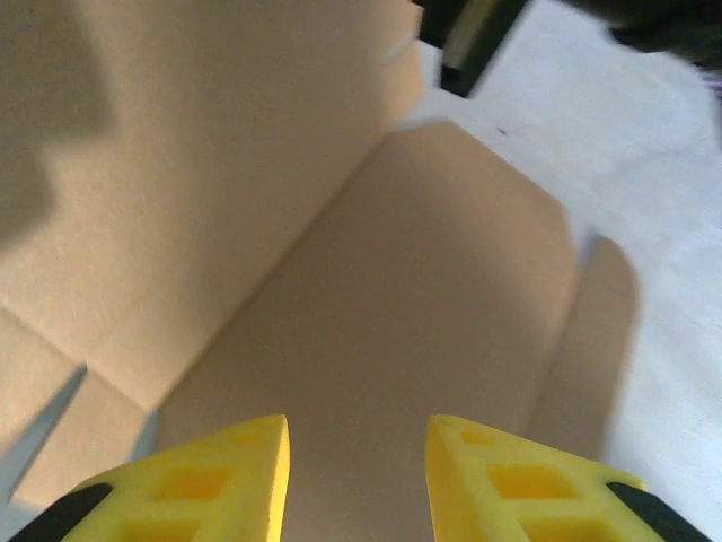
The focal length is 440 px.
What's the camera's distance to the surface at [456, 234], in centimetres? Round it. 25 centimetres from the camera.
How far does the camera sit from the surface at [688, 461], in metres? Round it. 0.24 metres or so.
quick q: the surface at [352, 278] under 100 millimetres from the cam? no
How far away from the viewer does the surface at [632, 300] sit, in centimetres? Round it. That's 27 centimetres.
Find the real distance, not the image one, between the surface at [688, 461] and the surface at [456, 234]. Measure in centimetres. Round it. Just about 17 centimetres.
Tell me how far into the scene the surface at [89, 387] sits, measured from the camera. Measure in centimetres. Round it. That's 16 centimetres.
